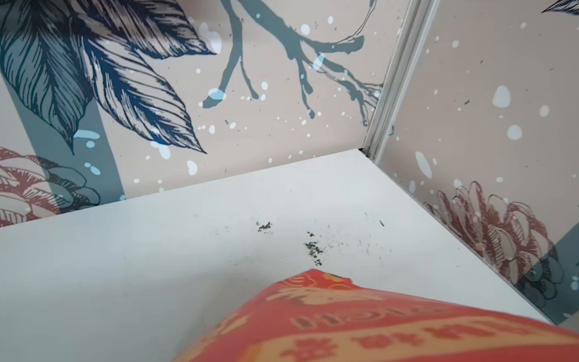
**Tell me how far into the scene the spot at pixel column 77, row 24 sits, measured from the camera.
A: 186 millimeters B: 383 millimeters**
B

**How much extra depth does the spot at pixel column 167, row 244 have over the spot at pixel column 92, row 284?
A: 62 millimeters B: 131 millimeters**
A

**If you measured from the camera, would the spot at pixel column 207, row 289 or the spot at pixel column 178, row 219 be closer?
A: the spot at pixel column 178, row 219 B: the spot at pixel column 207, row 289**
B

